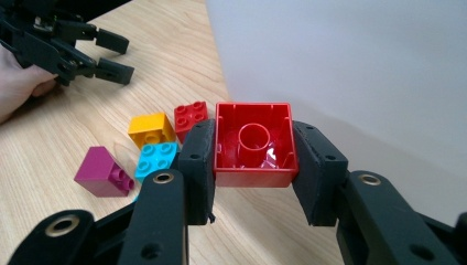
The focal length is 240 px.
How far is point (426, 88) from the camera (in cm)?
9.3
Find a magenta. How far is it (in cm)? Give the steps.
Pixel: (104, 171)
Endpoints: (84, 159), (128, 192)
Size in the image = √((128 − 84)² + (192 − 159)²) = 55 px
Actual size ≈ 4.3 cm
Distance from the camera = focal length × actual size / size in the image = 240 × 4.3 / 55 = 18.8 cm
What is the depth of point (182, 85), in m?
0.28
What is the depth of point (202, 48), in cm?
33.1
